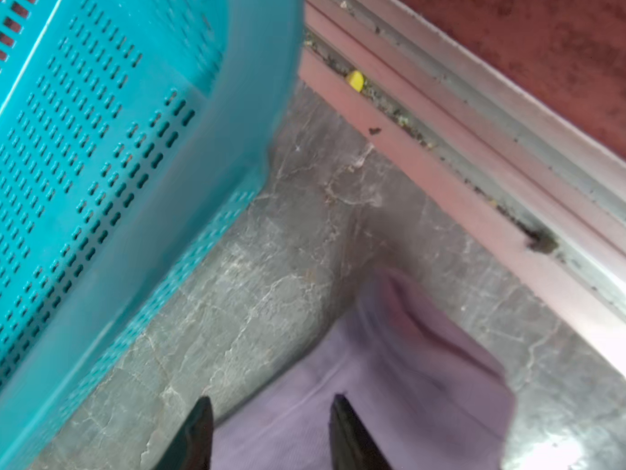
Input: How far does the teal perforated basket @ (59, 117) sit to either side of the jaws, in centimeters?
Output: Left 14.7 centimeters
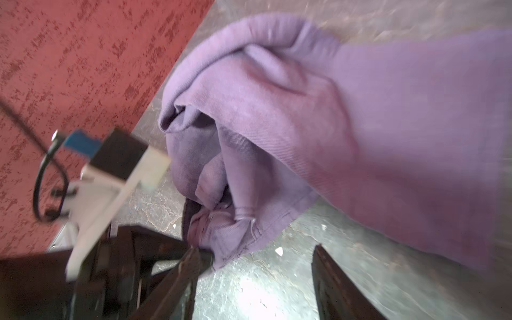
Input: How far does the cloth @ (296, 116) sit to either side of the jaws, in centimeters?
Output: Right 4.2 centimeters
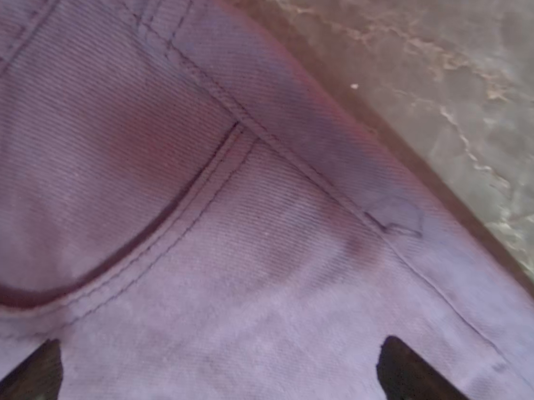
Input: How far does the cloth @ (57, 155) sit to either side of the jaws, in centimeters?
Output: Left 5.4 centimeters
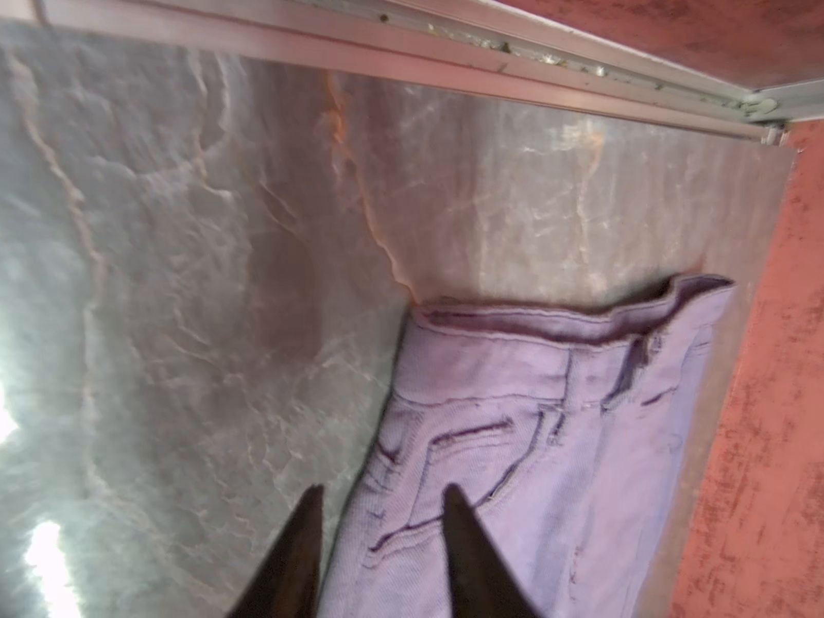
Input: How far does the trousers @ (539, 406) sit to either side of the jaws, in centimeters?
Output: Right 8.3 centimeters
